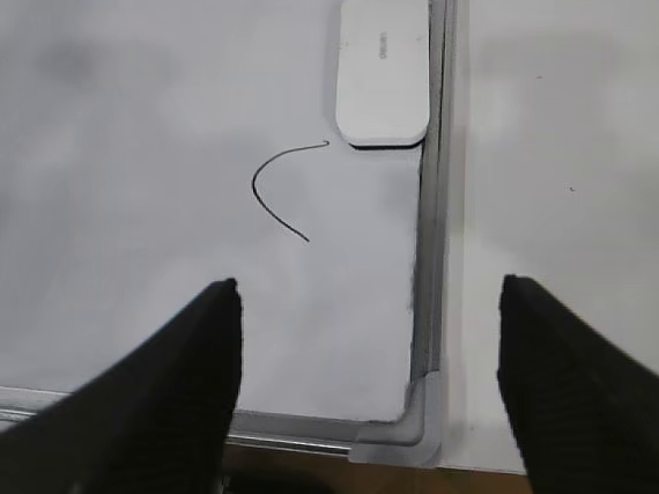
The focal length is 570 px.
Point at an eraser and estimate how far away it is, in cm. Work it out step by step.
Location: (382, 66)
Edges: (338, 67), (428, 67)
Size in pixels = 428 - 338 = 90 px
True size ≈ 6.2 cm
Distance from the camera = focal length × true size / size in pixels = 570 × 6.2 / 90 = 39.3 cm
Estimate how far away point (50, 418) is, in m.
0.07
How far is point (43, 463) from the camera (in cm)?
6.1
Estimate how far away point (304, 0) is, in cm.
45.3
